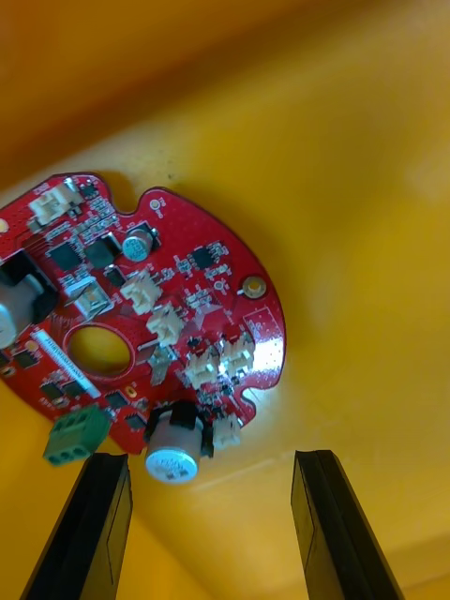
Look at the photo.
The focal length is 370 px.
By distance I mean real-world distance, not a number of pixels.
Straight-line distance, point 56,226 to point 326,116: 2.8 inches.
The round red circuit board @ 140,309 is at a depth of 3.6 inches.
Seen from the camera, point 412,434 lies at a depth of 5.7 inches.
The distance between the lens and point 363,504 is 6.4 inches.
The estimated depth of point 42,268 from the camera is 3.8 inches.
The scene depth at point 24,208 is 3.4 inches.
